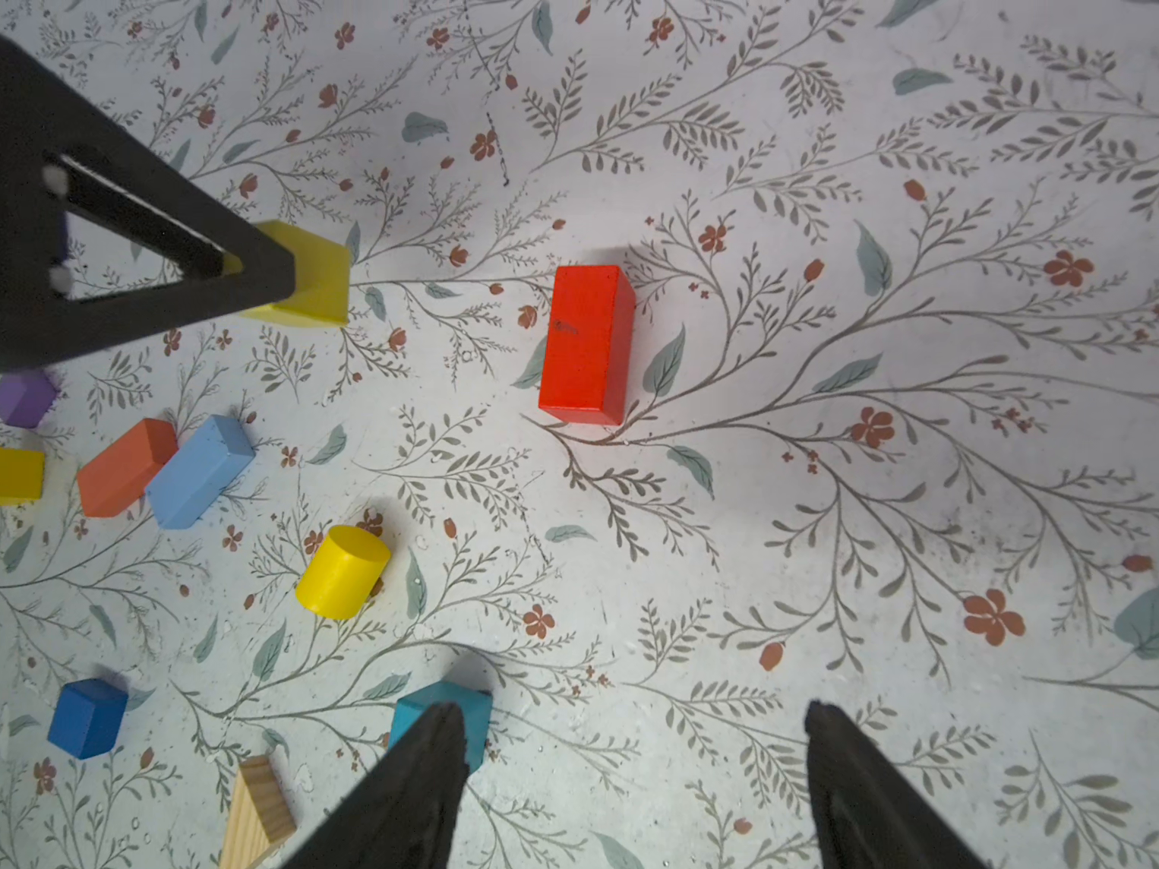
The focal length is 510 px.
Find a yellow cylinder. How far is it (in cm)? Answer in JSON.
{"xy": [348, 561], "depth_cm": 23.1}
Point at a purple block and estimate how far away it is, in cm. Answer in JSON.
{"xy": [30, 403], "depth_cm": 34.1}
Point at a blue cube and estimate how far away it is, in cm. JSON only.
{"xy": [90, 700], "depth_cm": 27.9}
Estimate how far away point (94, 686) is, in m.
0.290
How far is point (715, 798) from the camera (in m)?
0.201
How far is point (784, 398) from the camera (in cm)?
21.6
